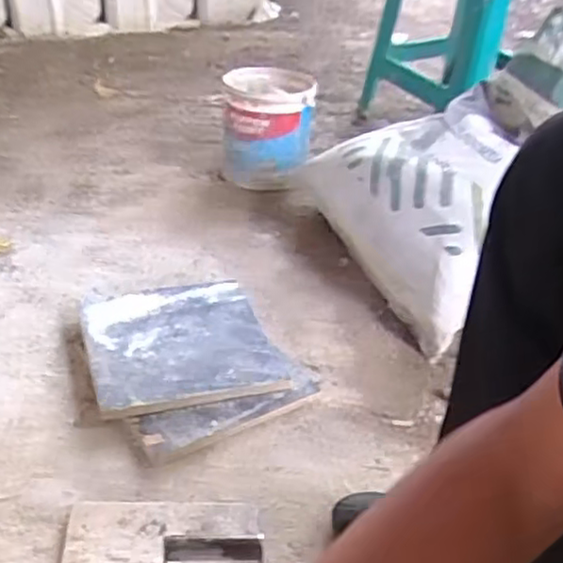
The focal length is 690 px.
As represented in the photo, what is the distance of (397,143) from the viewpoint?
1116 mm

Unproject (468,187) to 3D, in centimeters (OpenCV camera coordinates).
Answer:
(27.0, -13.5, 103.3)

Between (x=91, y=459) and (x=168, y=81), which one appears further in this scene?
(x=168, y=81)

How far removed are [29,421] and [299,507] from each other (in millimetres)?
345

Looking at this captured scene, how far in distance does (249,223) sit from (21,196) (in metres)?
0.42

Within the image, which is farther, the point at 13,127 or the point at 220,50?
the point at 220,50

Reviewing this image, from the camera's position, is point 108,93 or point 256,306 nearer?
point 256,306

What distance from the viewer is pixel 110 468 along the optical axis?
0.78 metres

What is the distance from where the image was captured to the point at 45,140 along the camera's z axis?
1.48m

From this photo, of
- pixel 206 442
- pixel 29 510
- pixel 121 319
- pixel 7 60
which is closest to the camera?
pixel 29 510

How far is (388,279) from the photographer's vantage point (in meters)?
1.05

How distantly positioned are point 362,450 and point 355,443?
0.045ft

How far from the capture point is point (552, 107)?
1.10 meters

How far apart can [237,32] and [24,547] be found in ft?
5.81

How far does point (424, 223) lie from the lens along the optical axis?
3.354 ft

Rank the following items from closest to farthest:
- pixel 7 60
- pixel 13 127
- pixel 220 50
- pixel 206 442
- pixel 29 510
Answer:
1. pixel 29 510
2. pixel 206 442
3. pixel 13 127
4. pixel 7 60
5. pixel 220 50

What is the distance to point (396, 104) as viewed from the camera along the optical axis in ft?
5.97

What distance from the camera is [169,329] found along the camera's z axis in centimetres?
95.6

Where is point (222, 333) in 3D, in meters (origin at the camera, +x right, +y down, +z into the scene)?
(-0.084, 0.073, 0.964)

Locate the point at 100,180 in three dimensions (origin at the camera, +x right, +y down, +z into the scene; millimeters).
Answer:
(-356, -197, 1356)

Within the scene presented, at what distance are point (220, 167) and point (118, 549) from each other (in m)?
0.90

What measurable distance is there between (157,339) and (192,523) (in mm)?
286

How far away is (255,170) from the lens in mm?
1330
